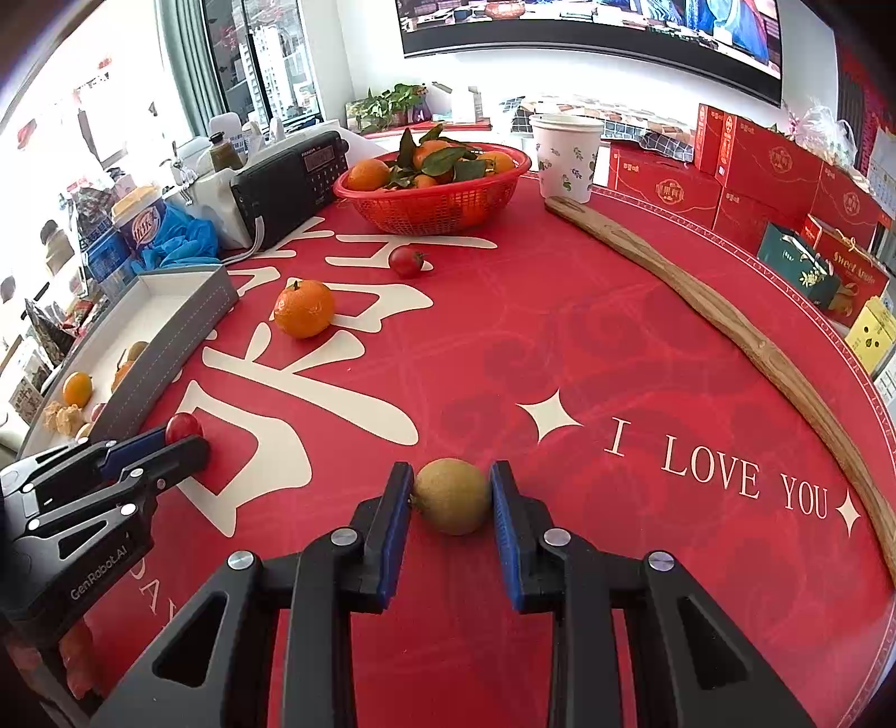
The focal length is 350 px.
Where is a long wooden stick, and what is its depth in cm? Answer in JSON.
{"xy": [682, 287], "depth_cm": 18.2}
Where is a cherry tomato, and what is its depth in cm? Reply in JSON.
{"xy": [182, 425], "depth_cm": 13.9}
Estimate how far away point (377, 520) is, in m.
0.083
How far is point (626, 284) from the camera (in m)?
0.198
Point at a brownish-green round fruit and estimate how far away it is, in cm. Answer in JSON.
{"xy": [452, 494], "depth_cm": 10.4}
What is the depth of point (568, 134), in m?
0.228
